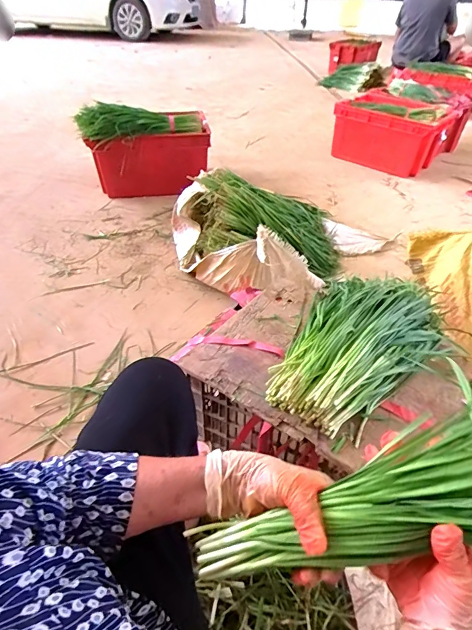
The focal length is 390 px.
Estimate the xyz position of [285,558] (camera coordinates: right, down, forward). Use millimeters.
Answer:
(47, 230, 367)

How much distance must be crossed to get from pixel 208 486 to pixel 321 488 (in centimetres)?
11.6

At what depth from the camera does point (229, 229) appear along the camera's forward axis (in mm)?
1441

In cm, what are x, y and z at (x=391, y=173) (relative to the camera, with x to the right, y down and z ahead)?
(93.9, -85.3, 234.6)

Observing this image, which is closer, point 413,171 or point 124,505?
point 124,505

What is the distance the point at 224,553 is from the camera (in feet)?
1.257

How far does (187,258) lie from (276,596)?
115.9 cm

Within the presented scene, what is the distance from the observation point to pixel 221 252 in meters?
1.350

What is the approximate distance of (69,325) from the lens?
1.338 metres

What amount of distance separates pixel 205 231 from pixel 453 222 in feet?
4.166

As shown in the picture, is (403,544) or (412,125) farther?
(412,125)

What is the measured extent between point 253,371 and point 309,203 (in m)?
1.273

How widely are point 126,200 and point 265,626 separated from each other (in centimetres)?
197.5

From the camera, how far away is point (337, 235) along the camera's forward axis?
1.755 metres

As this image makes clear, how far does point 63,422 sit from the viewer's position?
1.071 metres

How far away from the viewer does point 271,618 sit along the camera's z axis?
684 mm

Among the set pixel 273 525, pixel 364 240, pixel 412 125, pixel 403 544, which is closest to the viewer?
pixel 403 544

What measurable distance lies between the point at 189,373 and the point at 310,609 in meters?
0.476

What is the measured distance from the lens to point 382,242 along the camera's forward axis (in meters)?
1.730

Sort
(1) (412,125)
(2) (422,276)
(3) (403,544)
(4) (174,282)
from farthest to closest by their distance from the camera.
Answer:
(1) (412,125) > (4) (174,282) > (2) (422,276) > (3) (403,544)

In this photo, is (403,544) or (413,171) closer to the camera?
(403,544)

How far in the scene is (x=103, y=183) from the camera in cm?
205.4

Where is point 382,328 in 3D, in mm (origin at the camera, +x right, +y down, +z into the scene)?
(289, 26, 764)
